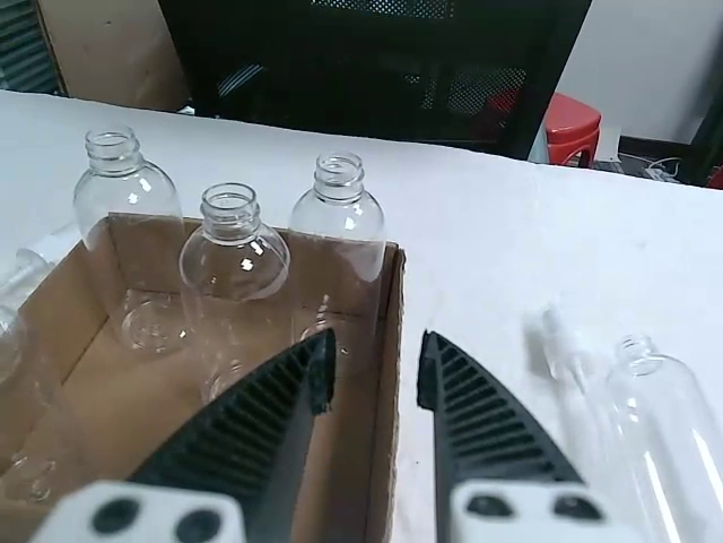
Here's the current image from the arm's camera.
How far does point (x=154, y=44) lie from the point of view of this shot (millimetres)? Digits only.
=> 1596
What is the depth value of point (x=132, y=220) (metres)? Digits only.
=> 0.210
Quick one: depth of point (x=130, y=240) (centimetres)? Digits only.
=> 22.0
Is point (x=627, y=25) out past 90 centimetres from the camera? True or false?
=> true
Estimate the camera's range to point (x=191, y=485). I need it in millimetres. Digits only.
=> 82
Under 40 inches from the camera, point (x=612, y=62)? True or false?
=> false
